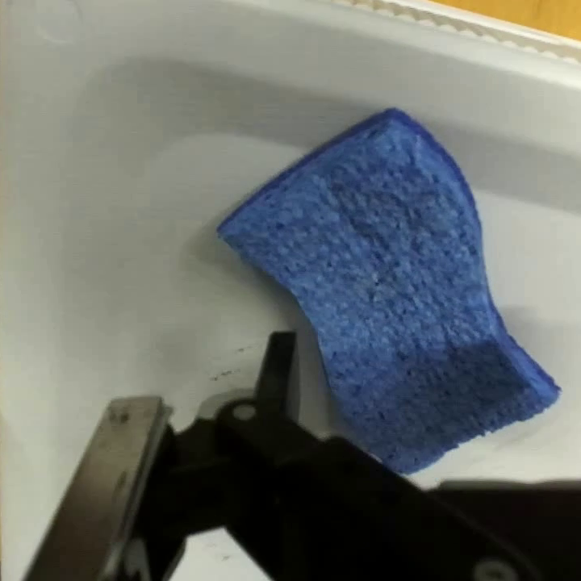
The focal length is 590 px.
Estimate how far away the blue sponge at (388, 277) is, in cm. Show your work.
Real size: about 10.8 cm
Edge pixels: (307, 154), (489, 431)
Size in the image = sqrt((489 - 307)^2 + (431 - 154)^2) = 331 px
Distance = focal length * real size / size in the image = 590 * 10.8 / 331 = 19.3 cm
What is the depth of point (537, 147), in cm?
17.7
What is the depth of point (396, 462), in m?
0.208
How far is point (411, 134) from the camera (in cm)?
16.2
